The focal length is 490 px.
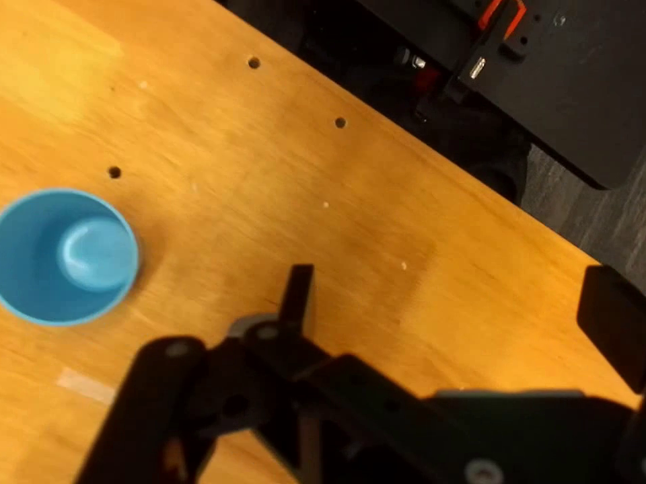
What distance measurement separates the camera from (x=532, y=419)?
0.087 meters

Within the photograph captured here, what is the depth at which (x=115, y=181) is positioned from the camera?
0.392m

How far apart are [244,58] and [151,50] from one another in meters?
0.071

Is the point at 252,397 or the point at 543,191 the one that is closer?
the point at 252,397

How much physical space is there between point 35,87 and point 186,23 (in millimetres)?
121

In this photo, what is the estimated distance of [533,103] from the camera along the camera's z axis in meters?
0.450

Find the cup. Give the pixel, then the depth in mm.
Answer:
(60, 257), 375 mm

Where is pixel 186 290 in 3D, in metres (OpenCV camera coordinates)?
(-0.105, 0.038, 0.395)

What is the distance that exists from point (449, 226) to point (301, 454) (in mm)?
358

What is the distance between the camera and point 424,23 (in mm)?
439

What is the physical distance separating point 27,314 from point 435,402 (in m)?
0.300

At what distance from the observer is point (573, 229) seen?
130.8cm

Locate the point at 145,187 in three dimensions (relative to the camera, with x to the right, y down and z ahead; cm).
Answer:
(-13.7, -4.2, 39.5)

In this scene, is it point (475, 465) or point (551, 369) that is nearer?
point (475, 465)

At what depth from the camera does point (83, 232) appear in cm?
37.7

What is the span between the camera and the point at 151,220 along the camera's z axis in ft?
1.296

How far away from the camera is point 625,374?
0.421 ft
